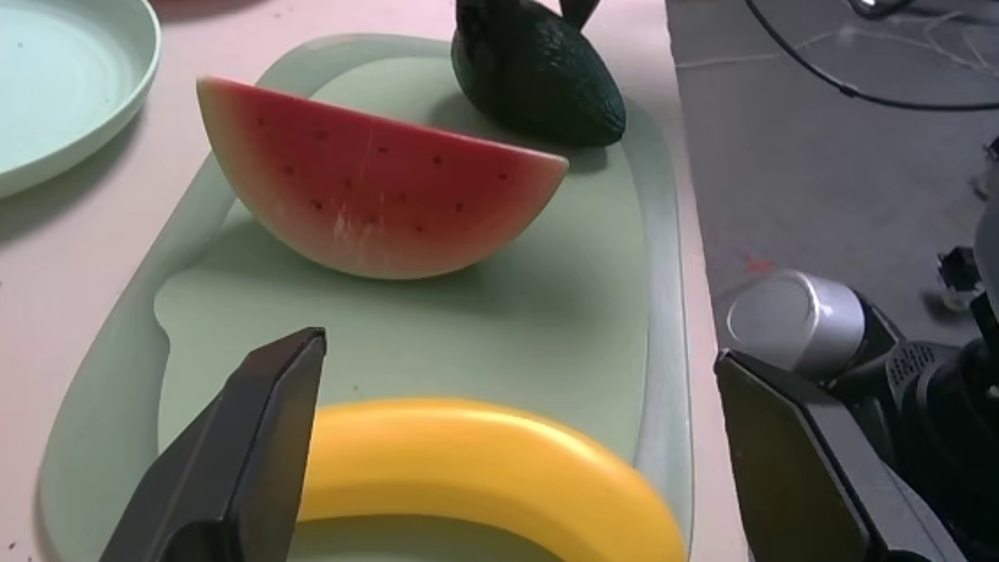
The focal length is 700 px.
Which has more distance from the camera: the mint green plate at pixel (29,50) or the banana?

The mint green plate.

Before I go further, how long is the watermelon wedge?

4.4 inches.

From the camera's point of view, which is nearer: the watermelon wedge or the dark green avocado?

The watermelon wedge.

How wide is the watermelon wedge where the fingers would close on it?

2.3 inches.

